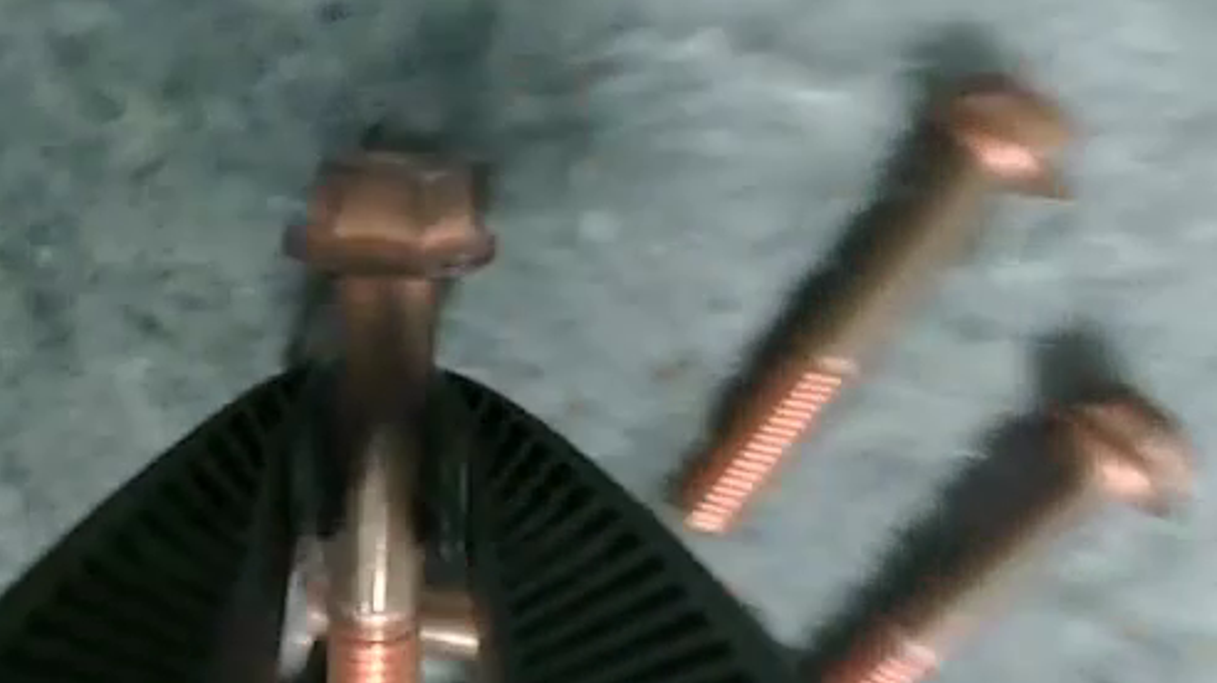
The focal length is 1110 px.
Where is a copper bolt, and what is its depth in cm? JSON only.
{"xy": [1000, 129], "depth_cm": 15.0}
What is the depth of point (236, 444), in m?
0.113
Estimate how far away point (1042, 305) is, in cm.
16.2
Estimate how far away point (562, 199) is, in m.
0.156
